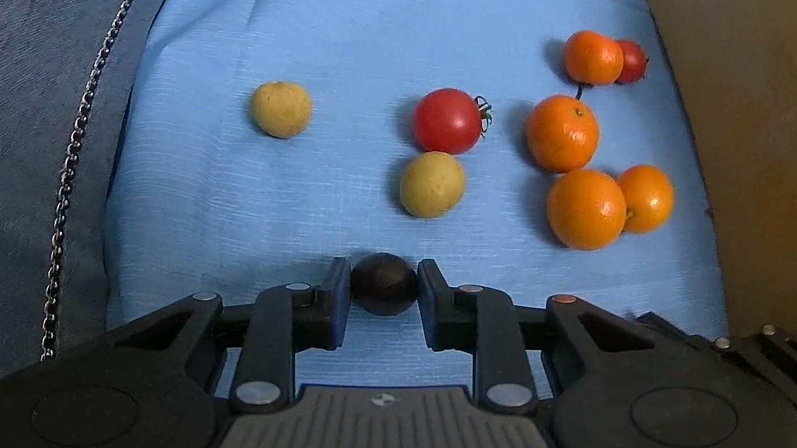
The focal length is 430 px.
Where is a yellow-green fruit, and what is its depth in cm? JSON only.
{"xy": [431, 187], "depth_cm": 17.4}
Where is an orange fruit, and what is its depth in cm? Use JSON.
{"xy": [585, 205], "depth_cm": 17.5}
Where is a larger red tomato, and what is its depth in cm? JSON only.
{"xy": [450, 120], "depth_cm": 18.8}
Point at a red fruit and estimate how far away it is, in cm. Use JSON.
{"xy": [635, 60], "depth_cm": 24.4}
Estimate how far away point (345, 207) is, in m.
0.184
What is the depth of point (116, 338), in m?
0.069
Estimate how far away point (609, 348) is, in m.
0.076
